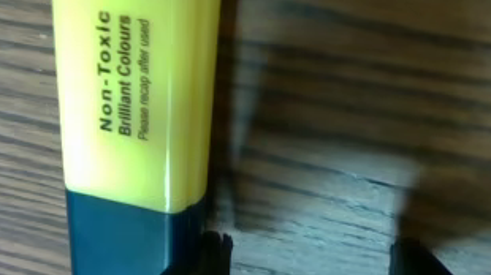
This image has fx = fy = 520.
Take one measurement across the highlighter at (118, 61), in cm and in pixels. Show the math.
Physical size ≈ 2.4 cm
Edge pixels: (56, 61), (214, 61)
Size in pixels = 214 − 56 = 158 px
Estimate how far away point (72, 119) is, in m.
0.082
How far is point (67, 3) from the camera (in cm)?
7.5
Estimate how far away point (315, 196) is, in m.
0.097
